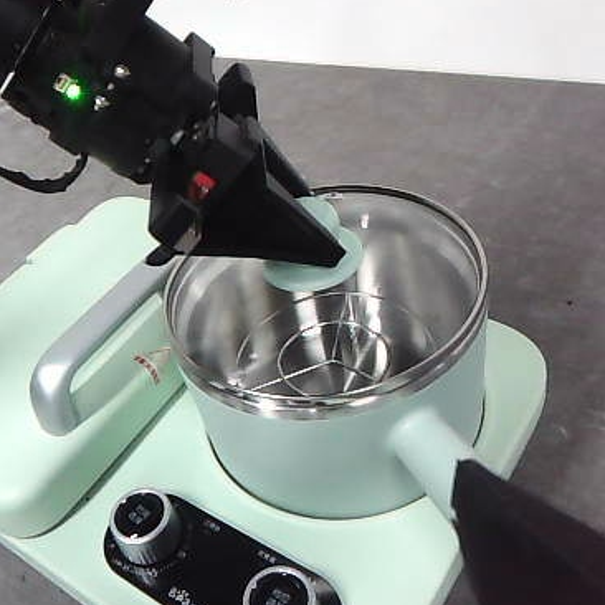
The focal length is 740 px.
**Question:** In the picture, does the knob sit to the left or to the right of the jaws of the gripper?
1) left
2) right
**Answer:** 1) left

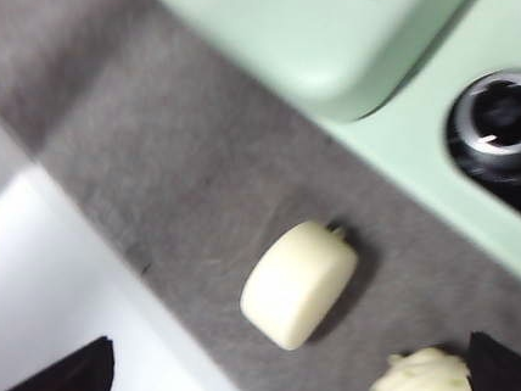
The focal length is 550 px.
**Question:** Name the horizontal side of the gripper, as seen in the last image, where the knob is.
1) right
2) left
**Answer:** 1) right

